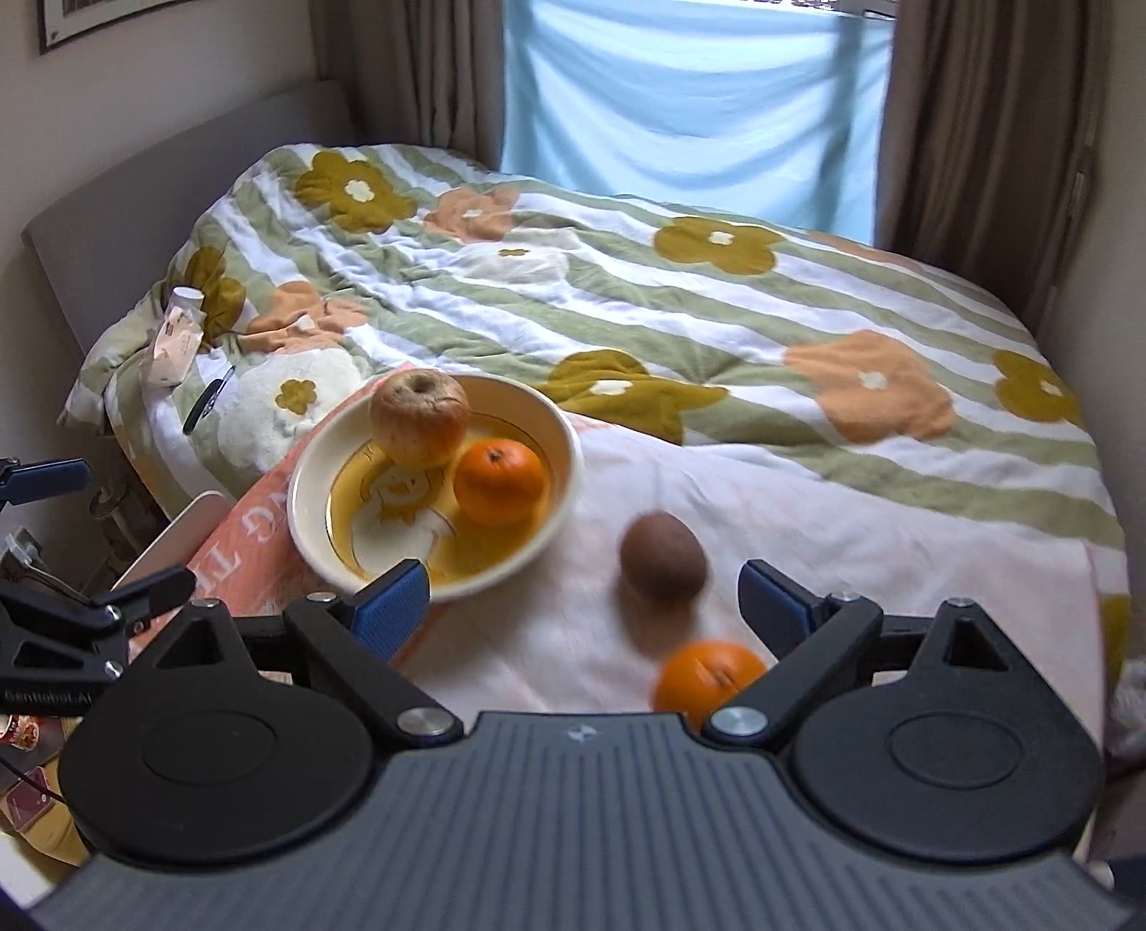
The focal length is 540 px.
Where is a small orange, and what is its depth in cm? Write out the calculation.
Position in the image: (499, 476)
Endpoints: (473, 520), (523, 444)
Size in the image = sqrt((523 - 473)^2 + (520 - 444)^2) = 91 px
Physical size ≈ 5.6 cm
Distance = focal length * physical size / size in the image = 540 * 5.6 / 91 = 33.2 cm
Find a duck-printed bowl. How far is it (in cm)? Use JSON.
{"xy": [359, 512], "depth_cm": 34.6}
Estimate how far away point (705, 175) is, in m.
1.365
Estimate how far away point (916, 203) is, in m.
1.082
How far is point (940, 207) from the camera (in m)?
1.032
